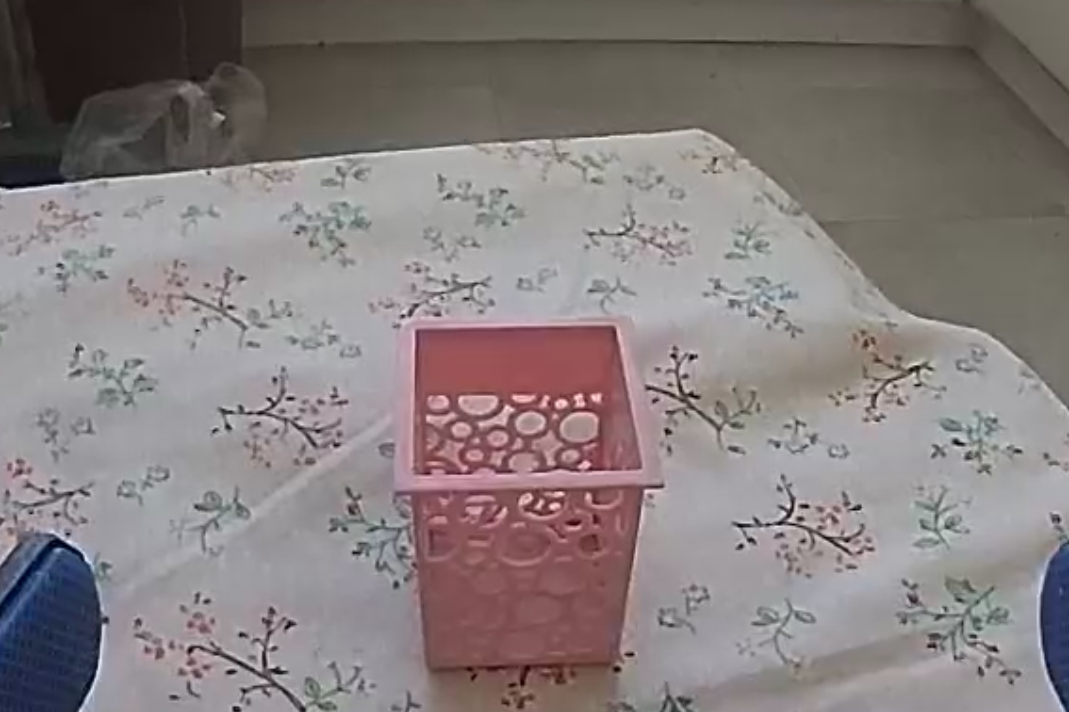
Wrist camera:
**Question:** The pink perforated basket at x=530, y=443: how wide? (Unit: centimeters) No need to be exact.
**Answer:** approx. 7 centimeters

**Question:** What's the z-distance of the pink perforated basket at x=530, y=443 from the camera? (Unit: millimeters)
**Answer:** approx. 401 millimeters

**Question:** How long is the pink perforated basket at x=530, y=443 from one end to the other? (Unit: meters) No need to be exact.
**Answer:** approx. 0.12 meters

